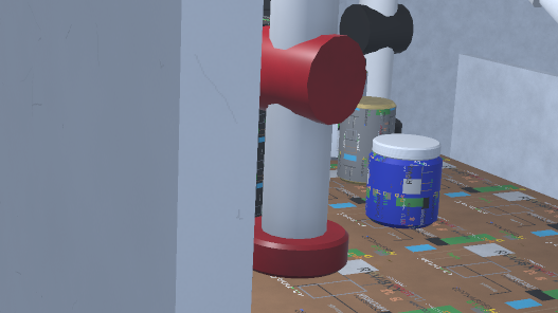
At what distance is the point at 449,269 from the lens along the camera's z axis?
1.068 metres

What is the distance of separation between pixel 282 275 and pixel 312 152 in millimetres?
126

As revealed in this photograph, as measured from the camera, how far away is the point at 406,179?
1.178 metres

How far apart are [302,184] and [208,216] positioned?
776 millimetres

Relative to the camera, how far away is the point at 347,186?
1373mm

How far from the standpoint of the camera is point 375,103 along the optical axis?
1.373 metres

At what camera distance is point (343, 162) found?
138.8cm

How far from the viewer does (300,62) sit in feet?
3.181

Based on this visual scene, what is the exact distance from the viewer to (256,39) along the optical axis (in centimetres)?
23.6

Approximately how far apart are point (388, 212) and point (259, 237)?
0.722 feet

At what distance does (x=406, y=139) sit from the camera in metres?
1.221

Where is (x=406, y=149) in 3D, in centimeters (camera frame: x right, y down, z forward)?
(14.5, -0.8, 117.4)

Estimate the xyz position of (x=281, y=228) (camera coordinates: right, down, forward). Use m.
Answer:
(0.002, 0.073, 1.030)

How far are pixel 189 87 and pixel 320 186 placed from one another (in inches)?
31.49
